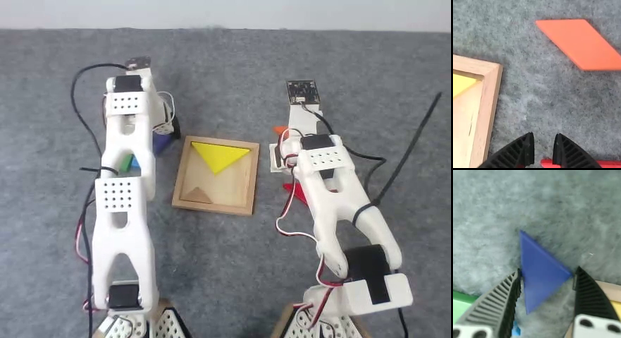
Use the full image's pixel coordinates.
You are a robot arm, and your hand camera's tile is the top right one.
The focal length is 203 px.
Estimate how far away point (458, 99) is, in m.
0.158
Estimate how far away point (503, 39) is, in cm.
15.5
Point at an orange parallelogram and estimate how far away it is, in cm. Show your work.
Location: (583, 42)
Endpoints: (569, 59), (597, 31)
Size in the image = sqrt((597 - 569)^2 + (59 - 31)^2) = 40 px
True size ≈ 2.6 cm
Depth = focal length * true size / size in the image = 203 * 2.6 / 40 = 13.2 cm
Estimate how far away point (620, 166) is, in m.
0.149
